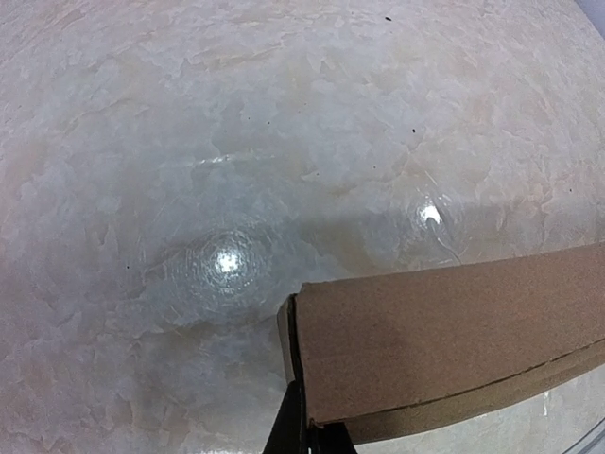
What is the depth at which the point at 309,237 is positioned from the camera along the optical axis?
0.202 m

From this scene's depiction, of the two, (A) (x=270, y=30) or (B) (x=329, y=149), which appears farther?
(A) (x=270, y=30)

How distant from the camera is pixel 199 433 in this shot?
16.5 centimetres

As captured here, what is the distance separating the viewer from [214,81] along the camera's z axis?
0.750ft

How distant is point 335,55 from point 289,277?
178 mm

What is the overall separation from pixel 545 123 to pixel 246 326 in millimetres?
315

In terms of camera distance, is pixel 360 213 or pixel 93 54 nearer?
pixel 360 213

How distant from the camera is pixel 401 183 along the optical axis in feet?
0.714

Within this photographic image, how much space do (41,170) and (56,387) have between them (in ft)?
0.521

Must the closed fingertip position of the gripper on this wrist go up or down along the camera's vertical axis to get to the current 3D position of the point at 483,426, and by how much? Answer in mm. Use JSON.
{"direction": "down", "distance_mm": 84}

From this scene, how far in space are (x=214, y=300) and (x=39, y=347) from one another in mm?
134

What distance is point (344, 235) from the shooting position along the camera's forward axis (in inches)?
8.06

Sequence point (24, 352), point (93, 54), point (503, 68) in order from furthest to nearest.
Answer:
point (503, 68) → point (93, 54) → point (24, 352)

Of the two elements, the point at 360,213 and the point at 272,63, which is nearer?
the point at 360,213

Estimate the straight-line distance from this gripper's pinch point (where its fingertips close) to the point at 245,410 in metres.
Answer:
0.101

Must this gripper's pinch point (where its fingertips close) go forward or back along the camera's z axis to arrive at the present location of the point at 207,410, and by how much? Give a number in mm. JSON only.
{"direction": "forward", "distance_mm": 76}

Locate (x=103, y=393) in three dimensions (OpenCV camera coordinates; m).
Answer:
(-0.125, 0.104, 0.165)

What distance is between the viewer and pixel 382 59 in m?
0.248

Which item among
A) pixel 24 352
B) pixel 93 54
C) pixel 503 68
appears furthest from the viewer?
pixel 503 68

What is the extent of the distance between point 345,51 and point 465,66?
0.376 ft

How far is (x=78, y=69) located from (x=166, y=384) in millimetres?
267

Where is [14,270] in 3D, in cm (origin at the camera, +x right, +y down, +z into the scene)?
(-21.0, 3.1, 17.8)

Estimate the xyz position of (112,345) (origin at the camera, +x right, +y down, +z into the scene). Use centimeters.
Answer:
(-11.8, 7.3, 17.4)

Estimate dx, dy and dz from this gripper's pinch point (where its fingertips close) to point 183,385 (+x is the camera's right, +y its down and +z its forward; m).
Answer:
(-0.071, 0.042, 0.078)

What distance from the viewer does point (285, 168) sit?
0.700 ft

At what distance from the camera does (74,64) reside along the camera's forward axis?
22.8cm

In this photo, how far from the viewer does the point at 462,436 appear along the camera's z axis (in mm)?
173
